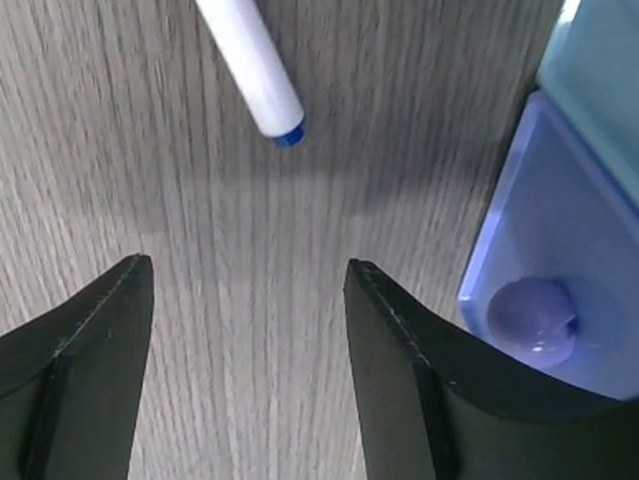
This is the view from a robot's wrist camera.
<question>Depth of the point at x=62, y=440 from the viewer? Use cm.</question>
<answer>Looks like 7.9 centimeters.</answer>
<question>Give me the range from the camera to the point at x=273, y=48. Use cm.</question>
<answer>Maybe 12.4 centimeters.</answer>
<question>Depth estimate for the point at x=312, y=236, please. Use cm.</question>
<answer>I'd say 16.8 centimeters.</answer>
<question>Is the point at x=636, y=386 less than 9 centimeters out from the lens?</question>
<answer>No.</answer>
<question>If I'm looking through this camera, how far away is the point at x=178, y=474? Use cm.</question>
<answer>The camera is 24.3 centimeters from the point at x=178, y=474.</answer>
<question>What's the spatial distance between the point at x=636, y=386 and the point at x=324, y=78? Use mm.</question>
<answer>approx 82 millimeters</answer>
